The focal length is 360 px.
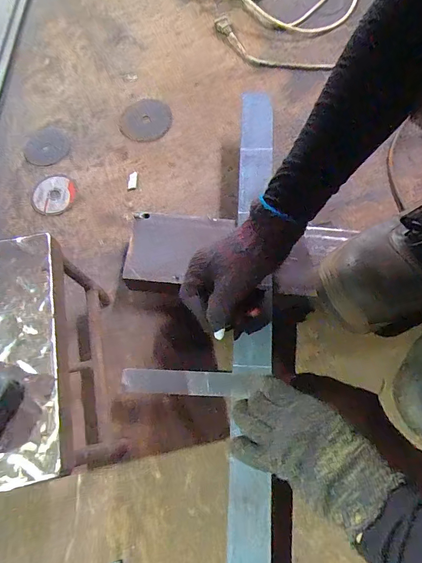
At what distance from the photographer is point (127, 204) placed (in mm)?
571

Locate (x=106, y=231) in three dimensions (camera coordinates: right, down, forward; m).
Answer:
(-0.162, -0.077, 0.556)

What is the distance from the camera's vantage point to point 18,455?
0.27 meters

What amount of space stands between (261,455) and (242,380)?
9.1 cm

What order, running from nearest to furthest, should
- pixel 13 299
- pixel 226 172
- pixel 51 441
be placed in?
pixel 51 441, pixel 13 299, pixel 226 172

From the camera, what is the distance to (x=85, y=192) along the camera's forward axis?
1.919ft

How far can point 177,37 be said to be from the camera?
70.1 cm

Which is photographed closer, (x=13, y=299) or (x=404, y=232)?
(x=13, y=299)

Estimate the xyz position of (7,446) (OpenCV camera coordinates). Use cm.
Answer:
(-15.7, 12.7, 27.7)

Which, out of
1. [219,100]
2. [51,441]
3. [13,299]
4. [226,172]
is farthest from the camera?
[219,100]

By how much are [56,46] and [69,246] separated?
46.2cm

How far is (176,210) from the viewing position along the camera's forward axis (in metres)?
0.56

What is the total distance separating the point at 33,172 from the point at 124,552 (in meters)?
0.57

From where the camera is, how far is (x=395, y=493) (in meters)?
0.28

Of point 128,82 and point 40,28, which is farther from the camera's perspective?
point 40,28

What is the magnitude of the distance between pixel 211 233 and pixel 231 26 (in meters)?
0.47

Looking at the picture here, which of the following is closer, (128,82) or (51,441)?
(51,441)

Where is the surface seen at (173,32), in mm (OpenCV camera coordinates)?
(-73, -490, 704)

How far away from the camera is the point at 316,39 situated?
27.05 inches

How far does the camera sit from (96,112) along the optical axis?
64.8cm

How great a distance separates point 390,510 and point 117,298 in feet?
1.30

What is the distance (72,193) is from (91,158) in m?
0.08

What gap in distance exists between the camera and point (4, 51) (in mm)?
719
